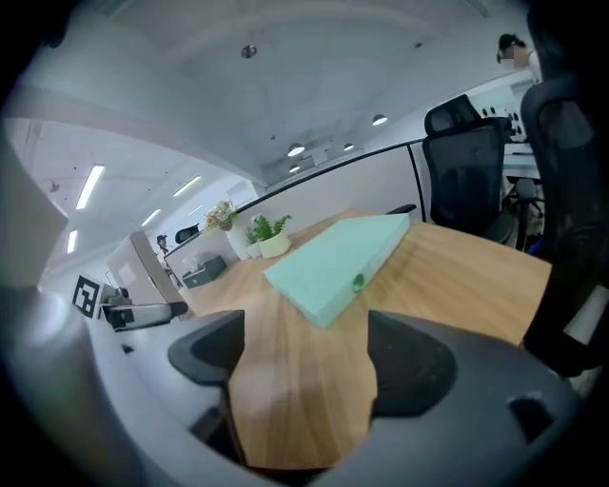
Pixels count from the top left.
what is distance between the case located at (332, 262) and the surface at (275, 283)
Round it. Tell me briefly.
~5 inches
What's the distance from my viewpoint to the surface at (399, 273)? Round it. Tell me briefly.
Estimated at 9 inches.
